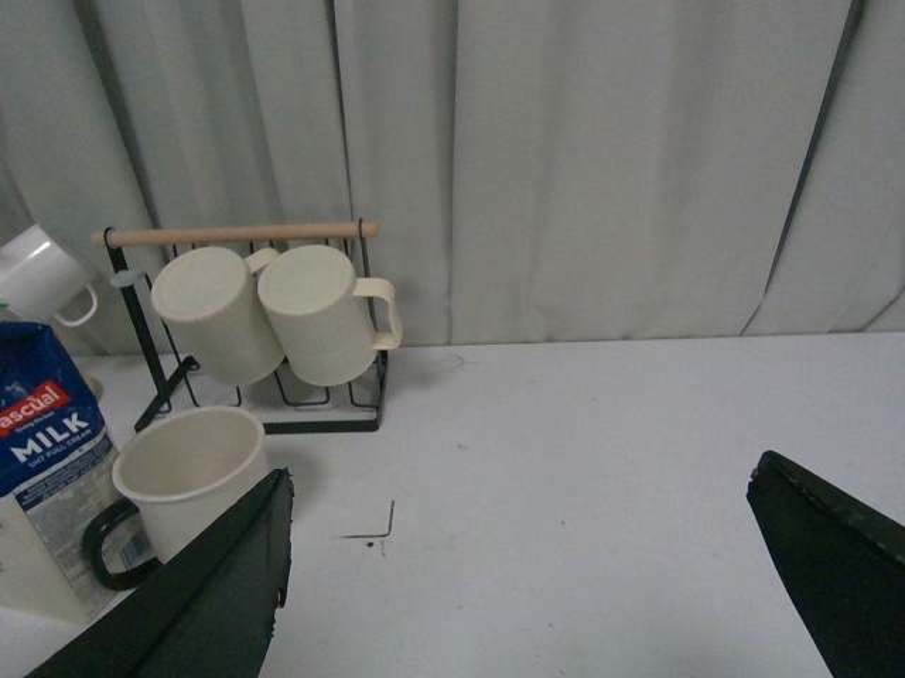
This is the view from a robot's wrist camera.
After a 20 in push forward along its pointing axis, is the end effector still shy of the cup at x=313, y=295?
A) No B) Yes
A)
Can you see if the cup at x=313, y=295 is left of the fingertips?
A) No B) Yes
B)
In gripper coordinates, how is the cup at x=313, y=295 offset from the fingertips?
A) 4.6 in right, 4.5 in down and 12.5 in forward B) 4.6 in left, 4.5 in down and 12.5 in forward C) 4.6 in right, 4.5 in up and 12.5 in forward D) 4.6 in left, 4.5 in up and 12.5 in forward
B)
